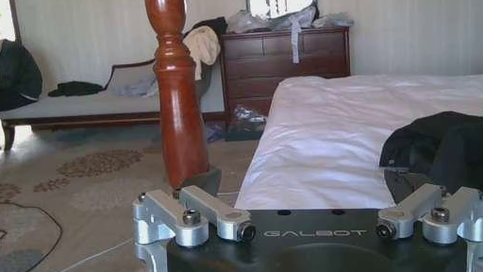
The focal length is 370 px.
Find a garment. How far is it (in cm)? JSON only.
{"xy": [16, 72], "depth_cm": 317.9}
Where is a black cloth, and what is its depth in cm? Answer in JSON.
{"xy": [75, 87], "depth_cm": 375.5}
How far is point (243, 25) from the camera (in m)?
3.359
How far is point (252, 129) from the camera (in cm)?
321.0
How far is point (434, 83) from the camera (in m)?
1.621
